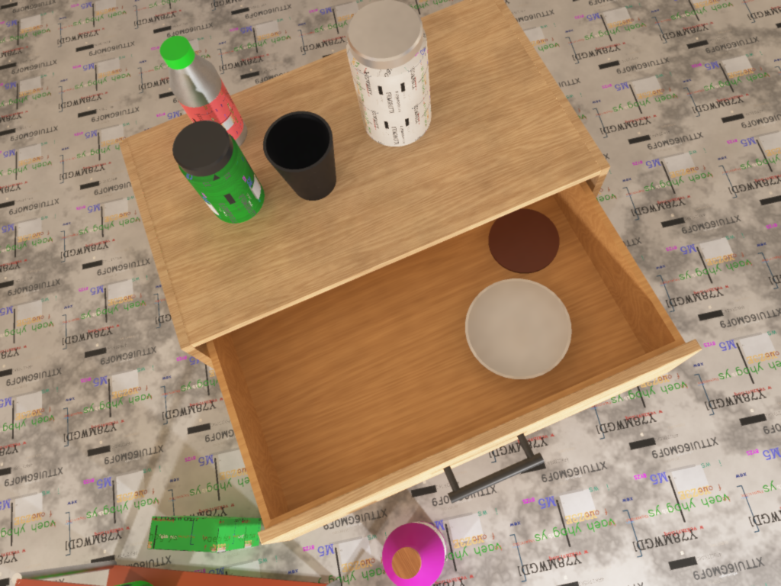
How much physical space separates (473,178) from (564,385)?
0.263 meters

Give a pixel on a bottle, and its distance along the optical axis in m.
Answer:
(200, 88), 0.634 m

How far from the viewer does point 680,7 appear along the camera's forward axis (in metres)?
1.207

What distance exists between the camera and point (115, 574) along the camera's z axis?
950 millimetres

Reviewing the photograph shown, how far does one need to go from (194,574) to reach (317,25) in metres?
1.044

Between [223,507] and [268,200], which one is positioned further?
[223,507]

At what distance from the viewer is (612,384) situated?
0.613 meters

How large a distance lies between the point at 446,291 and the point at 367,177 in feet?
0.583

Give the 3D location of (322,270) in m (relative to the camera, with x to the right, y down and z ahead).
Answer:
(-0.074, -0.024, 0.671)

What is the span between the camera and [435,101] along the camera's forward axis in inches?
28.72

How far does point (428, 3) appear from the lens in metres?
1.271

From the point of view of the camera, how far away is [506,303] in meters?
0.759

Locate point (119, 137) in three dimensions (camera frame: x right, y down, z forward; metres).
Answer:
(-0.538, -0.308, 1.234)

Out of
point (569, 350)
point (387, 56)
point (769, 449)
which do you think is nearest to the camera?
point (387, 56)

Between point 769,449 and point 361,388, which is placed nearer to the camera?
point 361,388

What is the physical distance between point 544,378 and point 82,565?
694mm

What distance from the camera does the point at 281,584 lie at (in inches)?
36.32

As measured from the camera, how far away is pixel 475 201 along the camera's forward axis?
681 mm
